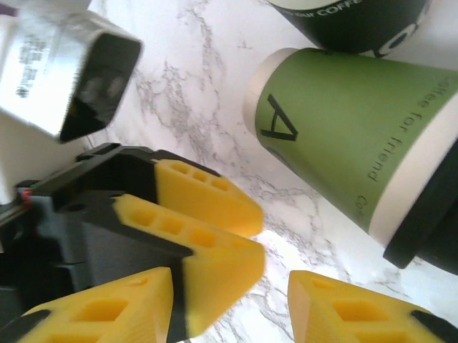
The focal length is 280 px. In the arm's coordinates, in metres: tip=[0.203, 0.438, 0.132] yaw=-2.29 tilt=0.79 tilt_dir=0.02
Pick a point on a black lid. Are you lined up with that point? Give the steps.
Black lid: pixel (422, 214)
Going straight down, the gripper lands at: (242, 277)
Gap right in the image ≈ 0.055 m
Gap up in the image ≈ 0.023 m
Image right, in the arm's axes = (cos(yaw), sin(yaw)) = (cos(-2.29), sin(-2.29)) = (-0.659, -0.752)
Image up, in the arm's axes = (-sin(yaw), cos(yaw)) = (0.752, -0.659)
Move = gap right × image right + gap up × image up = 0.055 × (-0.659, -0.752) + 0.023 × (0.752, -0.659) = (-0.019, -0.057) m
Target = tip + move = (0.203, 0.438) + (-0.019, -0.057) = (0.184, 0.381) m
Distance to move = √((-0.019)² + (-0.057)²) = 0.060 m
Lined up (within 0.02 m)? 0.060 ≥ 0.02, so no
